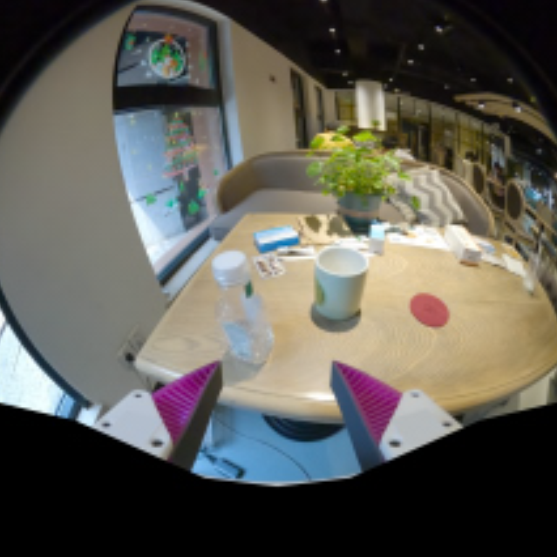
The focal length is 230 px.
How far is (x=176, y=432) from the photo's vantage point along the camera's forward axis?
0.230ft

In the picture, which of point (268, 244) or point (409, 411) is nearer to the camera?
point (409, 411)

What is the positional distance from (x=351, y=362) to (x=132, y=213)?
2.962 ft

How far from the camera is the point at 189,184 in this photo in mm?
1338

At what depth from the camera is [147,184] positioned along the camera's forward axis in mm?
981

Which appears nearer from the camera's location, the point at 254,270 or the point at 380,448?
the point at 380,448

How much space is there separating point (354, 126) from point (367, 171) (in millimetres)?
4595

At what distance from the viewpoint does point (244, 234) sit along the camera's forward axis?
674mm

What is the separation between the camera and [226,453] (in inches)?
28.54

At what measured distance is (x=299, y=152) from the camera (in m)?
1.475

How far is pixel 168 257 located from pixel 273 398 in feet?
3.939

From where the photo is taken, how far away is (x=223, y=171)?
1.726 metres

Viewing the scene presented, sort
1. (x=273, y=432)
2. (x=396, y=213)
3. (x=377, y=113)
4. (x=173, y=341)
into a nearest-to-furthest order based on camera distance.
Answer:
(x=173, y=341)
(x=273, y=432)
(x=396, y=213)
(x=377, y=113)

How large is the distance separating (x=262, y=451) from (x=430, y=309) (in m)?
0.829

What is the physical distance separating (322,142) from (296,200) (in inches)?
45.23

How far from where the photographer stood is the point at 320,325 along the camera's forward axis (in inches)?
14.41

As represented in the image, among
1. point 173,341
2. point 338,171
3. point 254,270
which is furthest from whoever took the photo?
point 338,171

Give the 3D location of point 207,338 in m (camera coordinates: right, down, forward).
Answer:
(-0.118, 0.100, 0.360)

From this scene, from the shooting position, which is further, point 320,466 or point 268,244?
point 320,466

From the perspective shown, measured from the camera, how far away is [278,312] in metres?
0.398

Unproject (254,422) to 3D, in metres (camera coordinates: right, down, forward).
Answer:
(-0.102, 0.627, 0.850)

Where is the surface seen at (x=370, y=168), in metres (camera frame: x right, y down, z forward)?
(0.237, -0.285, 0.510)

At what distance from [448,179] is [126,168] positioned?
198.0cm
